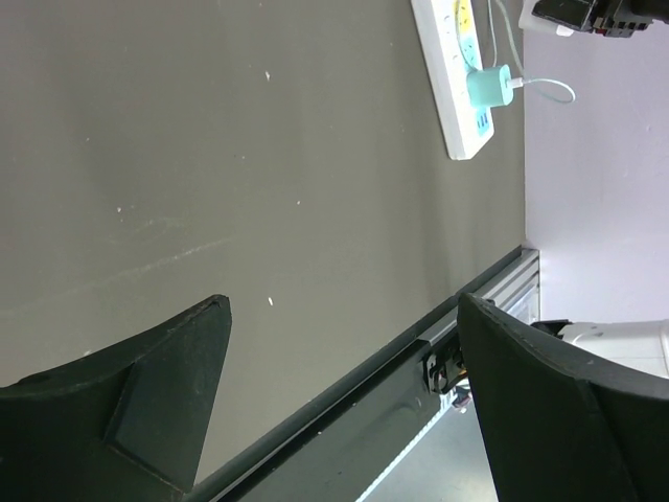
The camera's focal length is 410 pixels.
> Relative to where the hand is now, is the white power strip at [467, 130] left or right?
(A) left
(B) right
B
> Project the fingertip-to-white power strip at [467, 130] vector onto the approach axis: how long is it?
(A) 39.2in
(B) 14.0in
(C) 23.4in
B
